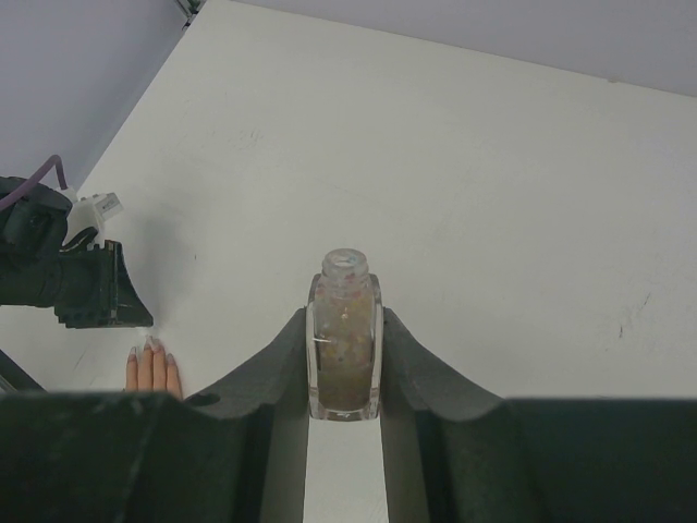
The camera sees the bottle at a depth of 0.11 m.
The length of the bottle is about 0.05 m.
Edge to edge, the bottle spans 0.02 m.
